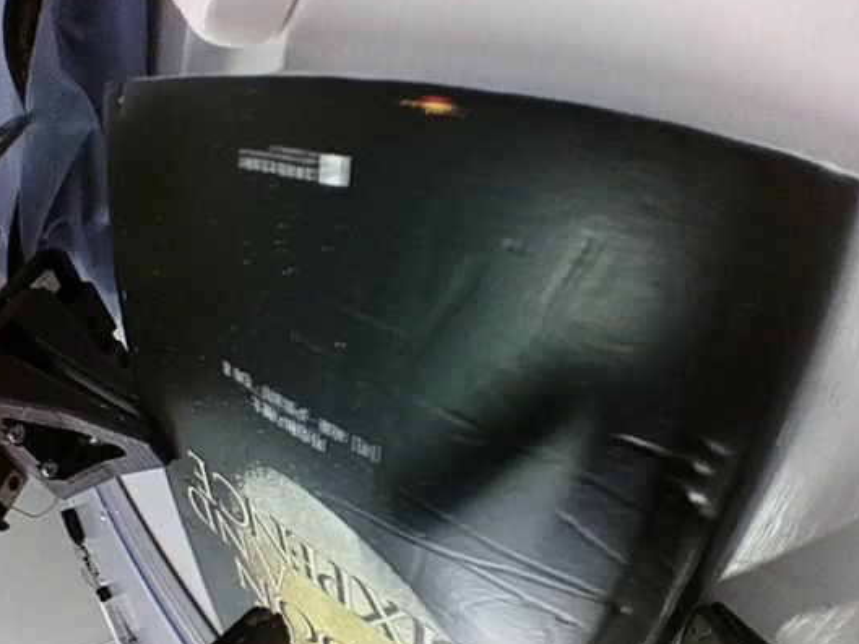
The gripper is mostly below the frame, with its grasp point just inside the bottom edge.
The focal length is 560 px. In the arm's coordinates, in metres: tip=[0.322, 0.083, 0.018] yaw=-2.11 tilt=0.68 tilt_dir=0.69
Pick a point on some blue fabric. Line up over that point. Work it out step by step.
Blue fabric: at (90, 42)
Going straight down, the gripper lands at: (503, 635)
Error right in the picture ≈ -0.212 m
Error up in the picture ≈ 0.163 m
Picture right, in the arm's axes = (cos(yaw), sin(yaw)) = (cos(-2.11), sin(-2.11)) = (-0.513, -0.858)
Picture up, in the arm's axes = (-sin(yaw), cos(yaw)) = (0.858, -0.513)
Move = error right * picture right + error up * picture up = -0.212 * (-0.513, -0.858) + 0.163 * (0.858, -0.513) = (0.249, 0.098) m
New position = tip + move = (0.322, 0.083) + (0.249, 0.098) = (0.571, 0.181) m
Distance to move = sqrt(0.249^2 + 0.098^2) = 0.268 m
Lined up to begin with (within 0.02 m)? 0.268 >= 0.02, so no
